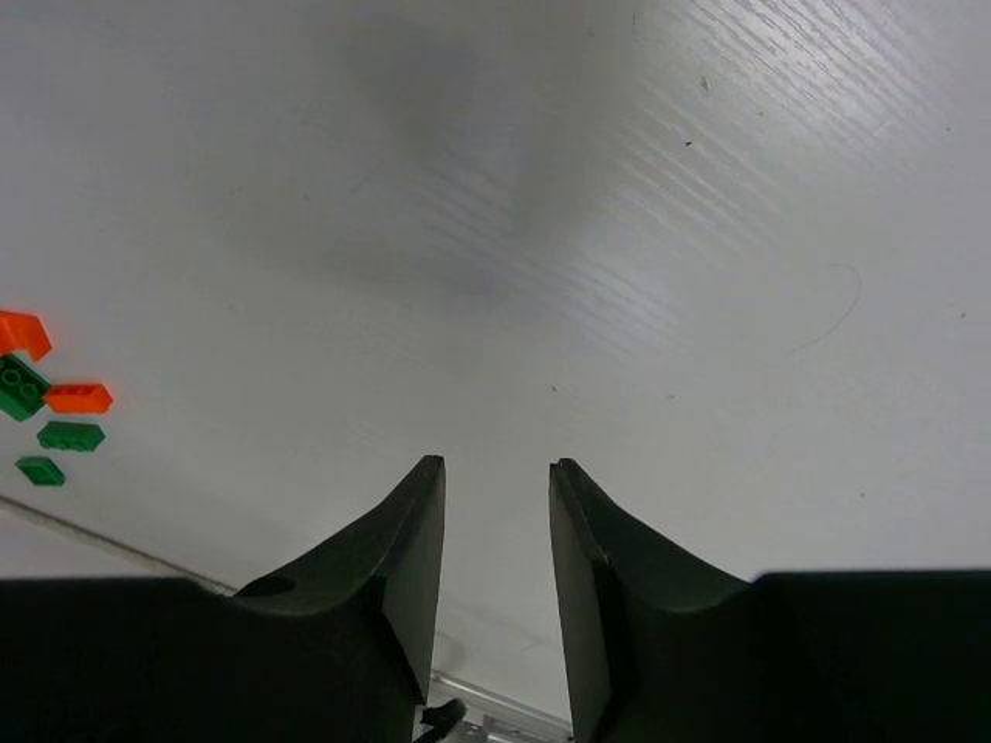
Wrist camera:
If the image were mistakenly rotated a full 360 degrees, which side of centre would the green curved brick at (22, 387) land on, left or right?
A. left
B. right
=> A
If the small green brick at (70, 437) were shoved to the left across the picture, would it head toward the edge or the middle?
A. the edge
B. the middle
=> A
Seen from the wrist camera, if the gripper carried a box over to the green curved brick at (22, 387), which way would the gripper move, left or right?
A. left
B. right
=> A
